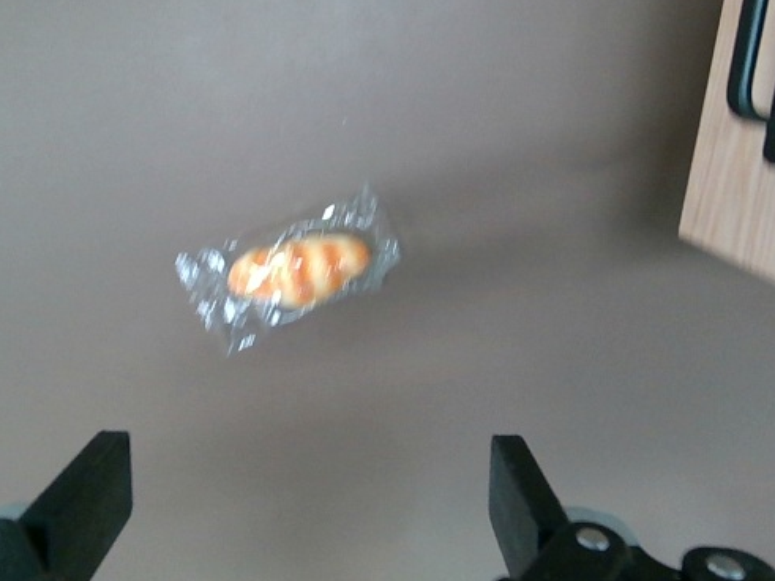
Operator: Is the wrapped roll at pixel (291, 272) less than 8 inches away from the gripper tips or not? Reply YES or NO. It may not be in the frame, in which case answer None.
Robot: NO
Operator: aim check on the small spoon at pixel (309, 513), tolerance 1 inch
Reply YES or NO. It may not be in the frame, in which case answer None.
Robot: None
